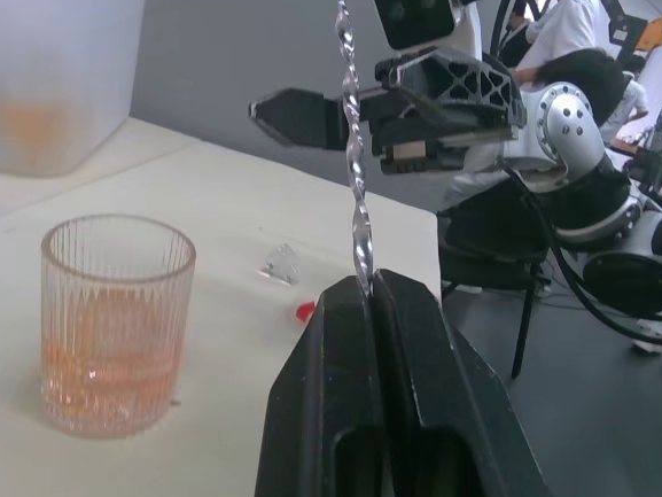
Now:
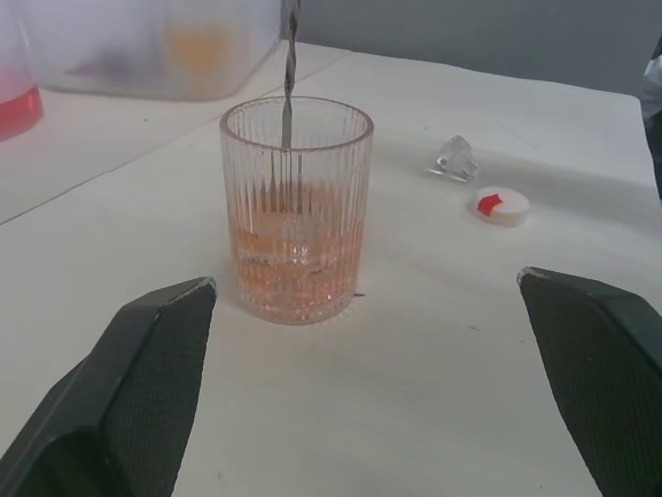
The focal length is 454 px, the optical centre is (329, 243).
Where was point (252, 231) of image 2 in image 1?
[66, 349]
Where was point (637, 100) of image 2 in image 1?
[434, 216]
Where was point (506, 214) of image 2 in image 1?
hidden
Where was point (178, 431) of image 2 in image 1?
on the gripper
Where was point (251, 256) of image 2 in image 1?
[62, 372]
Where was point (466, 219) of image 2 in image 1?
[284, 325]
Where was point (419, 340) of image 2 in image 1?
[226, 450]
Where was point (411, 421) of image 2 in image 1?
out of view
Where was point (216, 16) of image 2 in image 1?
[58, 99]
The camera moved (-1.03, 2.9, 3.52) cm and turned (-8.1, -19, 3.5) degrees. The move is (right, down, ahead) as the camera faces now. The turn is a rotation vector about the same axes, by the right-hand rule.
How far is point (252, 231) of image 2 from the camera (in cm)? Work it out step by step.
Match in image 1: (66, 349)
Lens distortion: small
Corrected for the turn = (66, 349) rotated by (8.1, 19, -3.5) degrees = (248, 284)
Shift in y = 284 - 231 = 53 px
Pixels from centre = 284 - 243 = 41 px
Depth = (focal length * move down - pixels from centre * move ahead) / shift = (454 * 2.9 - 41 * 3.52) / 53 = (1316.6 - 144.32) / 53 = 1172.28 / 53 = 22.1 cm
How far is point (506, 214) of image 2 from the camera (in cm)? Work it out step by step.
Match in image 1: hidden, so can't triangulate
Depth ~ 32.0 cm
